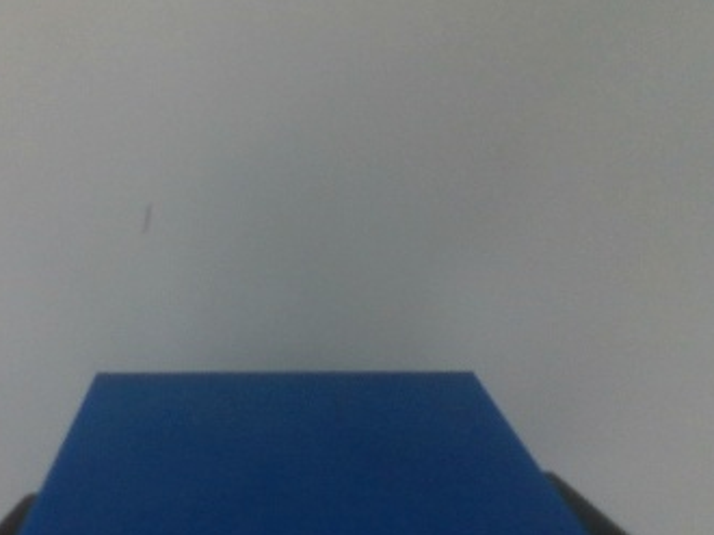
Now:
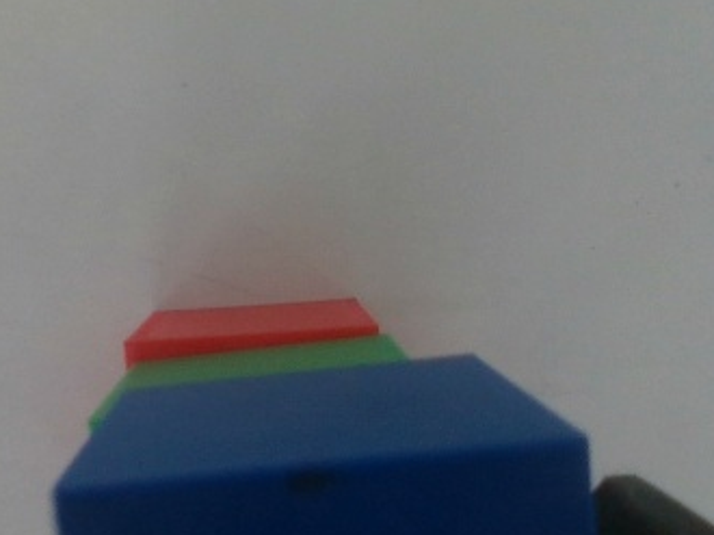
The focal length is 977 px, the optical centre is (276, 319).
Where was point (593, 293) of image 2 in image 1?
out of view
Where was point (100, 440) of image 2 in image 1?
moved
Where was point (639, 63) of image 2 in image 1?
out of view
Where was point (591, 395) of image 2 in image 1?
out of view
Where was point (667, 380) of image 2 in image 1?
out of view
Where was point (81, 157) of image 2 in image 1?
out of view
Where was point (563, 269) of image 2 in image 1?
out of view
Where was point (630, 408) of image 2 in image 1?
out of view
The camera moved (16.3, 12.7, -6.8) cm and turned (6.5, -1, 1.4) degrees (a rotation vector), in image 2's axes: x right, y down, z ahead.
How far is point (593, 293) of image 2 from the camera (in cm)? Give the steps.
In image 1: out of view, so can't triangulate
Depth by eye ≈ 23.2 cm
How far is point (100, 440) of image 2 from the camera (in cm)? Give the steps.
In image 1: it moved, so can't triangulate
Depth by eye ≈ 12.9 cm
